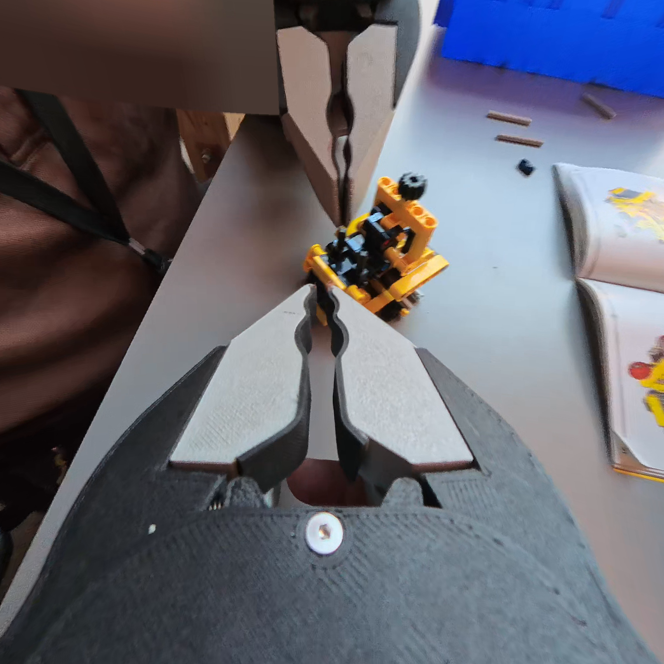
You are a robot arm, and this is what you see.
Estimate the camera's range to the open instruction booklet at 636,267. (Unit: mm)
That's 207 mm.
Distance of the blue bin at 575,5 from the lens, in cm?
I'd estimate 27.1 cm.
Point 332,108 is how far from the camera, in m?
0.202 m, roughly.
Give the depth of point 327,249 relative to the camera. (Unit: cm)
16.7 cm.
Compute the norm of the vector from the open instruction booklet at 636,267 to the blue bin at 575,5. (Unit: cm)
About 25.8 cm apart.
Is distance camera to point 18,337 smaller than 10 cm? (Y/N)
N
